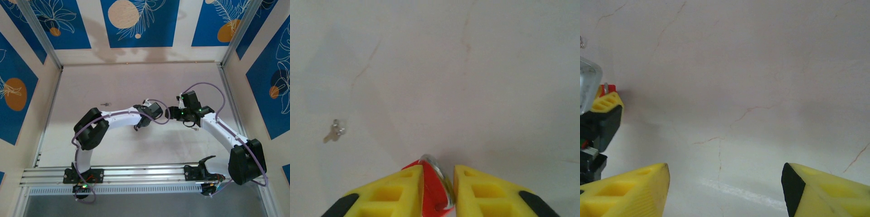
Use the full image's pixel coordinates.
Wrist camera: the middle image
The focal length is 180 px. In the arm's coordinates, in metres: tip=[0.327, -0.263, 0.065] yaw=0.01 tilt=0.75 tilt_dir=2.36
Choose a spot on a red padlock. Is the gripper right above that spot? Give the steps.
Red padlock: pixel (431, 192)
Going straight down, the gripper lands at: (446, 170)
Gap right in the image ≈ -0.010 m
Gap up in the image ≈ -0.015 m
Image right, in the arm's axes = (cos(yaw), sin(yaw)) = (cos(0.01), sin(0.01)) = (1.000, 0.010)
Image up, in the arm's axes = (-sin(yaw), cos(yaw)) = (-0.010, 1.000)
Move = gap right · image right + gap up · image up = -0.010 · (1.000, 0.010) + (-0.015) · (-0.010, 1.000) = (-0.010, -0.015) m
New position = tip + move = (0.327, -0.263) + (-0.010, -0.015) = (0.317, -0.278) m
Distance to move = √((-0.010)² + (-0.015)²) = 0.018 m
Lined up (within 0.02 m)? 0.018 < 0.02, so yes
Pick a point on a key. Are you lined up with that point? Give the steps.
Key: pixel (335, 131)
Going straight down, the gripper lands at: (446, 170)
Gap right in the image ≈ -0.204 m
Gap up in the image ≈ 0.013 m
Image right, in the arm's axes = (cos(yaw), sin(yaw)) = (cos(0.01), sin(0.01)) = (1.000, 0.010)
Image up, in the arm's axes = (-sin(yaw), cos(yaw)) = (-0.010, 1.000)
Move = gap right · image right + gap up · image up = -0.204 · (1.000, 0.010) + 0.013 · (-0.010, 1.000) = (-0.204, 0.011) m
New position = tip + move = (0.327, -0.263) + (-0.204, 0.011) = (0.123, -0.252) m
Distance to move = √((-0.204)² + 0.011²) = 0.204 m
Lined up (within 0.02 m)? 0.204 ≥ 0.02, so no
